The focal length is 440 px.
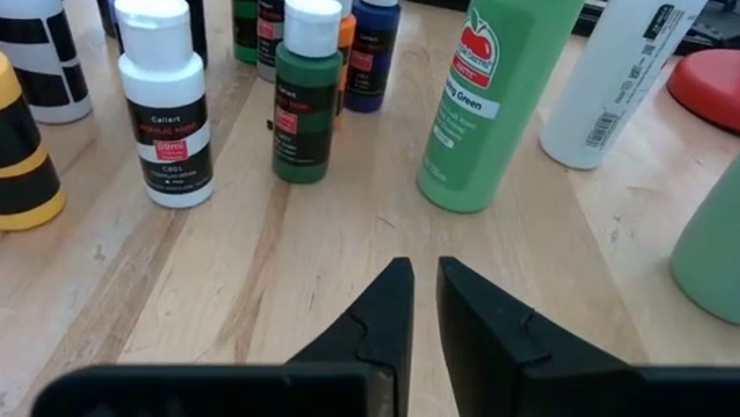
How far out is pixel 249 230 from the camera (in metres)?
0.227

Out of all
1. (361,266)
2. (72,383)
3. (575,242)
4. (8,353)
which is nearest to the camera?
(72,383)

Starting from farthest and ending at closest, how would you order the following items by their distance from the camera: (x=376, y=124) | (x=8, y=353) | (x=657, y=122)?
(x=657, y=122), (x=376, y=124), (x=8, y=353)

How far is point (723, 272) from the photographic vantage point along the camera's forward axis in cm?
22.3

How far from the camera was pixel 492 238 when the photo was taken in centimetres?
25.3

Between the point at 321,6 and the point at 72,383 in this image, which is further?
the point at 321,6

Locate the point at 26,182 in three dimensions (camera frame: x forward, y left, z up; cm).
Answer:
(19.2, 14.8, 1.1)

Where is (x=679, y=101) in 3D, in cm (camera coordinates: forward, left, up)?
(43.8, -31.7, 11.0)

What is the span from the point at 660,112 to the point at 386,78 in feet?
0.952

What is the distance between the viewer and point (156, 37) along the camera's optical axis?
0.172 meters

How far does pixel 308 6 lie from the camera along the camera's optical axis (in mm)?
199

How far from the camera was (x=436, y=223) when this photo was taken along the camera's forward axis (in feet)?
0.832

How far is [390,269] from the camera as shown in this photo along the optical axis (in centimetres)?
9.7

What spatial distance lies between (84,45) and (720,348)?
45.3 cm

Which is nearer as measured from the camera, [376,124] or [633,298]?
[633,298]

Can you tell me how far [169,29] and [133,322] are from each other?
0.390 feet

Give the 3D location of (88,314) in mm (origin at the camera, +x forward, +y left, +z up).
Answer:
(182, 114, -43)

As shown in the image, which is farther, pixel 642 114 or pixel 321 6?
pixel 642 114

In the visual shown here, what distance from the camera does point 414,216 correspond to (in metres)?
0.255

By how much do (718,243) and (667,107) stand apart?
262 millimetres

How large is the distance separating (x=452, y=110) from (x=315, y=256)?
0.336ft

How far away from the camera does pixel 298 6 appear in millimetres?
198

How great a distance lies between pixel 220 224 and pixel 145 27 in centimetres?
9.7
